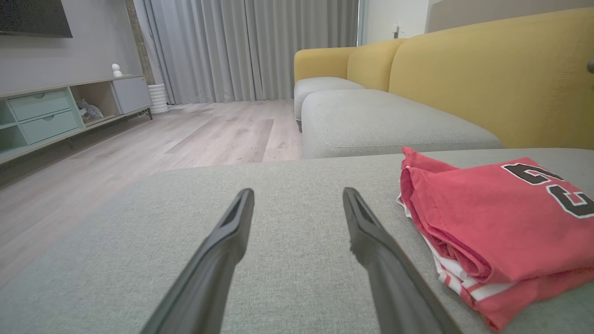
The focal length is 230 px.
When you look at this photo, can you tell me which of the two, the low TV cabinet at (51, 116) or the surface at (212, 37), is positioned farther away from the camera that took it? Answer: surface at (212, 37)
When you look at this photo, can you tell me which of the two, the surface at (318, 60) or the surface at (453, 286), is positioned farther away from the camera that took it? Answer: surface at (318, 60)
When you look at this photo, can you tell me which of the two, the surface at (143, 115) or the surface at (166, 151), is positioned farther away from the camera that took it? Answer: surface at (143, 115)
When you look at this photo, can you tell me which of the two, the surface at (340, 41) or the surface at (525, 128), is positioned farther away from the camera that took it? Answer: surface at (340, 41)
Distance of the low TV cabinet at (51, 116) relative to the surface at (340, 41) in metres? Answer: 3.28
